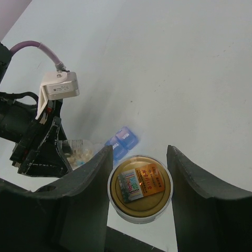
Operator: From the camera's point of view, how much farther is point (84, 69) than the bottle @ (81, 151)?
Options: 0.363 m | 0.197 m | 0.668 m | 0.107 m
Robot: 0.197 m
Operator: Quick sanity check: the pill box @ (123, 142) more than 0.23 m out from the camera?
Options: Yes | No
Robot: Yes
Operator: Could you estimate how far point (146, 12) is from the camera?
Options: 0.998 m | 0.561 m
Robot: 0.561 m
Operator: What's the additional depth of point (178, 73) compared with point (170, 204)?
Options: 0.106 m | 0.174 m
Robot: 0.106 m
